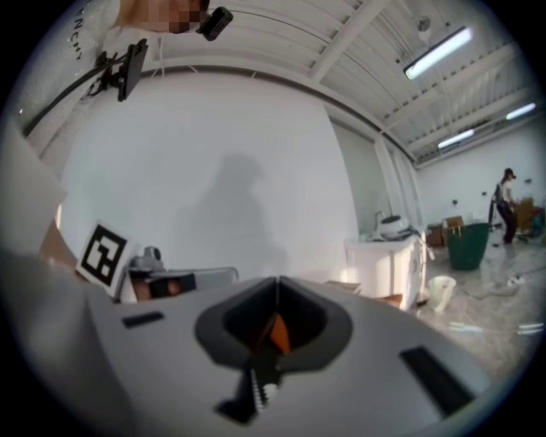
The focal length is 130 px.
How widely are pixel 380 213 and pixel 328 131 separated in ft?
3.61

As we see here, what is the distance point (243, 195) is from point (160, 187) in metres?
0.54

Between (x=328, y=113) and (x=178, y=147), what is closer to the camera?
(x=178, y=147)

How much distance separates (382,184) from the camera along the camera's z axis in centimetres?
202.3

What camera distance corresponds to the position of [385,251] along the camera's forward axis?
72.6cm

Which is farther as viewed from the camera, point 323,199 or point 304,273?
point 323,199

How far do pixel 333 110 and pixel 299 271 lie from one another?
7.532 feet

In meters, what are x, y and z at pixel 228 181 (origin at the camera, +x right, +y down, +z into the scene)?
(-0.308, -0.213, 0.800)

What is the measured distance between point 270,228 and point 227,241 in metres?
0.28

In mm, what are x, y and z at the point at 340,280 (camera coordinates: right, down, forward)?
(574, 583, 981)

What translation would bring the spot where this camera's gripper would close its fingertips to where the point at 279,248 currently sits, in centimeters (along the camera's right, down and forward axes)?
(3.5, 18.0, 73.2)

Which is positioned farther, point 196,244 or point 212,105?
point 212,105

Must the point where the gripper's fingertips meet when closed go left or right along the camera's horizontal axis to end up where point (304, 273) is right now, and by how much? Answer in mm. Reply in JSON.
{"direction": "right", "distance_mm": 216}

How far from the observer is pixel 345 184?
3.973ft

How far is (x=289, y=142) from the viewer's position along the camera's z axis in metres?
1.04

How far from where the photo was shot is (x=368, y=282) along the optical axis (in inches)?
32.38

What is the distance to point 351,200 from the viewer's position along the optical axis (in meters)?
1.20

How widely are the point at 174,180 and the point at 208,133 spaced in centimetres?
43.1

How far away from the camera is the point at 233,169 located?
2.707 feet

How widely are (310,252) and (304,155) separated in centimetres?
82.2

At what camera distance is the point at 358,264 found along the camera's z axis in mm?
927

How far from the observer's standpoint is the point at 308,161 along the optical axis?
1.08 m

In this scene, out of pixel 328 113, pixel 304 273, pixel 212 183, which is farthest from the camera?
pixel 328 113

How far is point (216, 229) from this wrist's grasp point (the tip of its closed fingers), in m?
0.71

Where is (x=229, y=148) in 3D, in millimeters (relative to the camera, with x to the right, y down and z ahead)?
(-327, -468, 840)

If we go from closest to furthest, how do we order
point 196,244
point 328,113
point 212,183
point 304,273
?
point 196,244
point 212,183
point 304,273
point 328,113

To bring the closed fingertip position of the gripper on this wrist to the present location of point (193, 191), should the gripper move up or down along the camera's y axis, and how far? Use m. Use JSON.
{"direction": "up", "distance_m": 0.191}
